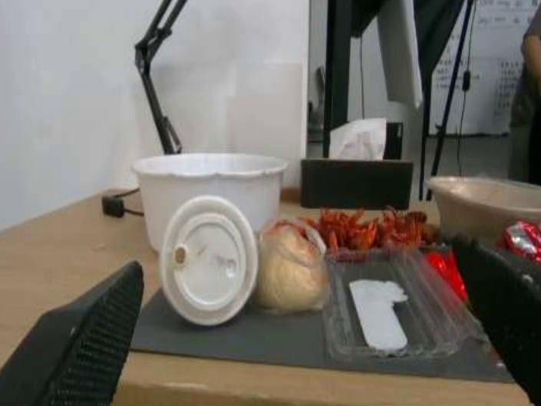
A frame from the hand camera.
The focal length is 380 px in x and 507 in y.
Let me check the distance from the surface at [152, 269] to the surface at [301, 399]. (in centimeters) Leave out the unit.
27.4

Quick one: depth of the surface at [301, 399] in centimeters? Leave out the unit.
25.1

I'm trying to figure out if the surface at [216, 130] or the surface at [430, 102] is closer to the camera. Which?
surface at [216, 130]

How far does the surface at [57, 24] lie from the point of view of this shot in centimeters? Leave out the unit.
89.8

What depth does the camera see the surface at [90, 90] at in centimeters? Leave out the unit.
91.4

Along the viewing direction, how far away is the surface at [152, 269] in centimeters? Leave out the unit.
46.4

